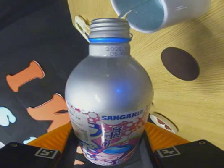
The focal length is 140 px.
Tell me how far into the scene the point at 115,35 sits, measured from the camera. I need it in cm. The camera is 7.6 cm from the point at 115,35.
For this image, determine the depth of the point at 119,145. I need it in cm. Around 9.6 cm.
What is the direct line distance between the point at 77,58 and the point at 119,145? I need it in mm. 720 mm or so.
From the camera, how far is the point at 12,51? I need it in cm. It's roughly 64.3 cm from the lens.
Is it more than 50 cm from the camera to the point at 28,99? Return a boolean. True
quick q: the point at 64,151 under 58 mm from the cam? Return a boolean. False
